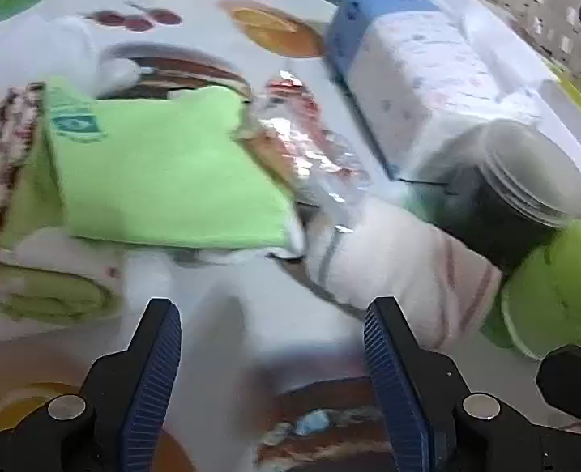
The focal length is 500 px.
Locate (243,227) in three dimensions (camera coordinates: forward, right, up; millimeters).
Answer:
(171, -16, 3)

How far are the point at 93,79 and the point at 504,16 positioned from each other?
53.8 cm

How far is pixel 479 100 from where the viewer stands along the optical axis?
247mm

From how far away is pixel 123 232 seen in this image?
14.7 cm

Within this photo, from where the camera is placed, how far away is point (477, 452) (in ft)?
0.244

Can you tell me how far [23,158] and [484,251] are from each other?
8.61 inches

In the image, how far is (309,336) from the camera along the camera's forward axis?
0.205 meters

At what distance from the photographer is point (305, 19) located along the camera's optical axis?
15.11 inches

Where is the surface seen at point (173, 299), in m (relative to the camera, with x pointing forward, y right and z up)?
(0.197, -0.047, -0.026)

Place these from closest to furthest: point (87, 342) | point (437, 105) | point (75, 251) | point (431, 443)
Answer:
point (431, 443), point (75, 251), point (87, 342), point (437, 105)

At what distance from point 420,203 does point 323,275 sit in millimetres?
107

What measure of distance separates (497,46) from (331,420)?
225 millimetres

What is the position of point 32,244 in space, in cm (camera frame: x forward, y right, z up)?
(13.1, -7.4, -0.4)

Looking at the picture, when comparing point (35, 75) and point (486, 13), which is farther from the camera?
point (486, 13)

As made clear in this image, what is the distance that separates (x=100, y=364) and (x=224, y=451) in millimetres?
90

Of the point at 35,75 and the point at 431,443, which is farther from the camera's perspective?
the point at 35,75

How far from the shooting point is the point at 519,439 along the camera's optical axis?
7.2 cm

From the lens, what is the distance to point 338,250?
7.49 inches

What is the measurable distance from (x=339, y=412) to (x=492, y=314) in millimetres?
104

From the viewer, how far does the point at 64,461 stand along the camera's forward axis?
68mm

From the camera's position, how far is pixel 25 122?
157 mm

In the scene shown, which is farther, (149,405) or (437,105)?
(437,105)

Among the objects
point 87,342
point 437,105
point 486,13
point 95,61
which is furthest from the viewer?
point 486,13
